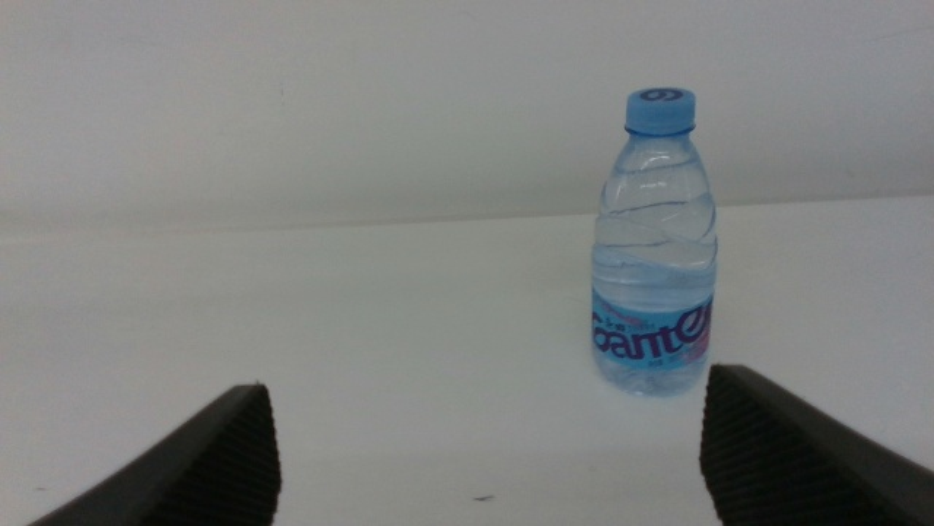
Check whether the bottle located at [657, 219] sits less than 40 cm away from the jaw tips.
Yes.
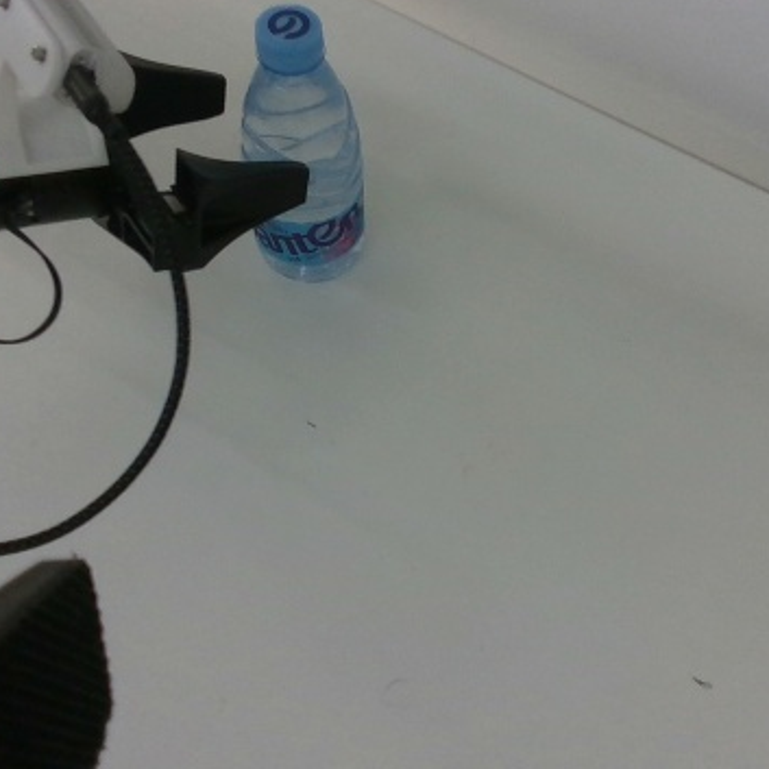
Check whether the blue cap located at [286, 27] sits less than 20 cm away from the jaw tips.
No.
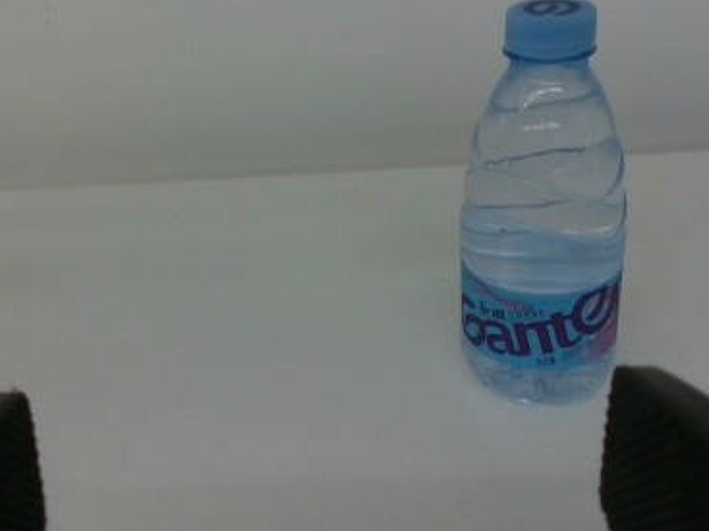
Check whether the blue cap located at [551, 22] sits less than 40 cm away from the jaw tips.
Yes.
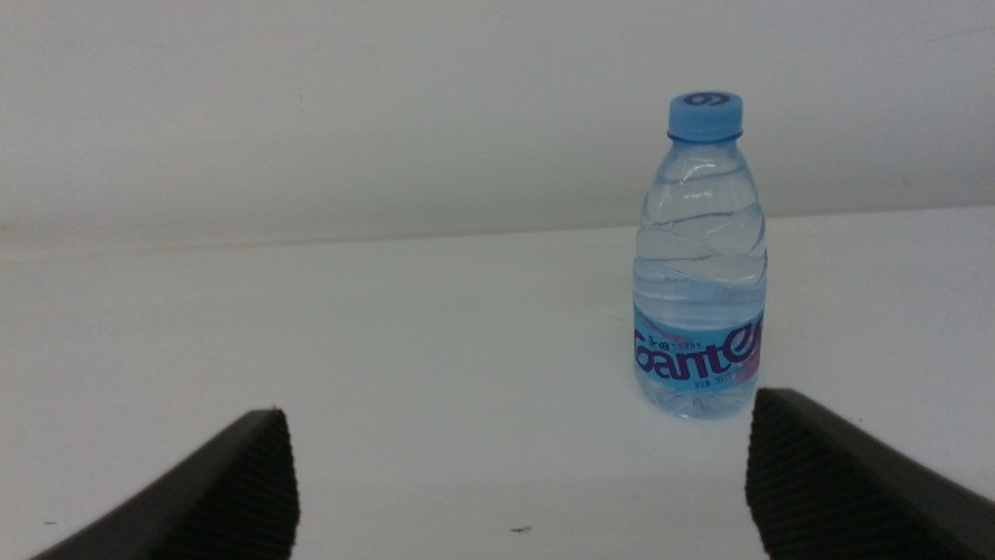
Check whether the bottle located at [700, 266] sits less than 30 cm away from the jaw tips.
Yes.
